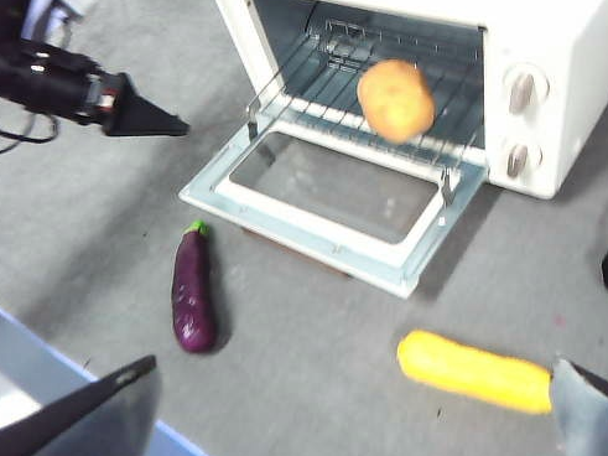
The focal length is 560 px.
Trimming one side off the image so that the dark purple sweet potato located at <193, 288> is cut out, which side goes, the left or right?
left
If I flick the dark purple sweet potato located at <193, 288> sideways toward whichever left-or-right border of the image is closest, does it go right or left?
left
